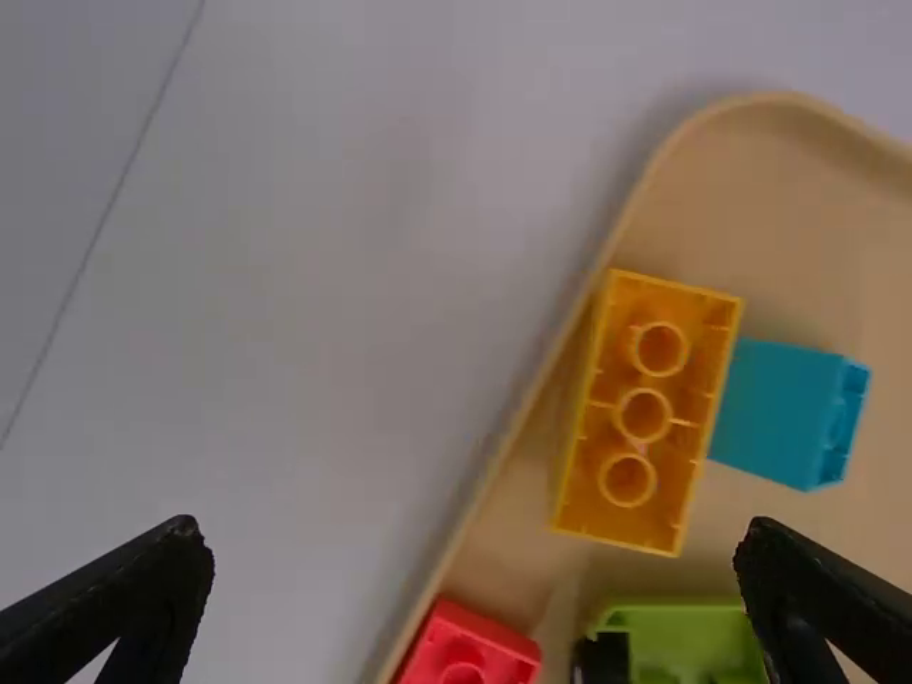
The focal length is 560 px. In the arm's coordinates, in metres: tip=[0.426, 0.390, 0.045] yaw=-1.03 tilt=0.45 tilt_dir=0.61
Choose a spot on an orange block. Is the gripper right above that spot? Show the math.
Orange block: pixel (643, 415)
Where the gripper would land: (477, 472)
Error right in the picture: about 0.042 m
Error up in the picture: about 0.017 m
Picture right, in the arm's axes = (cos(yaw), sin(yaw)) = (cos(-1.03), sin(-1.03)) = (0.515, -0.857)
Picture up, in the arm's axes = (-sin(yaw), cos(yaw)) = (0.857, 0.515)
Move = error right * picture right + error up * picture up = 0.042 * (0.515, -0.857) + 0.017 * (0.857, 0.515) = (0.036, -0.027) m
Goal = tip + move = (0.426, 0.390) + (0.036, -0.027) = (0.462, 0.363) m
Distance to move = sqrt(0.036^2 + (-0.027)^2) = 0.045 m
Lined up (within 0.02 m)? 0.045 >= 0.02, so no
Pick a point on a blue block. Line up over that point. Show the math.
Blue block: pixel (784, 412)
Where the gripper would land: (477, 472)
Error right in the picture: about 0.074 m
Error up in the picture: about 0.018 m
Picture right, in the arm's axes = (cos(yaw), sin(yaw)) = (cos(-1.03), sin(-1.03)) = (0.515, -0.857)
Picture up, in the arm's axes = (-sin(yaw), cos(yaw)) = (0.857, 0.515)
Move = error right * picture right + error up * picture up = 0.074 * (0.515, -0.857) + 0.018 * (0.857, 0.515) = (0.054, -0.054) m
Goal = tip + move = (0.426, 0.390) + (0.054, -0.054) = (0.480, 0.336) m
Distance to move = sqrt(0.054^2 + (-0.054)^2) = 0.076 m
Lined up to begin with (within 0.02 m)? 0.076 >= 0.02, so no
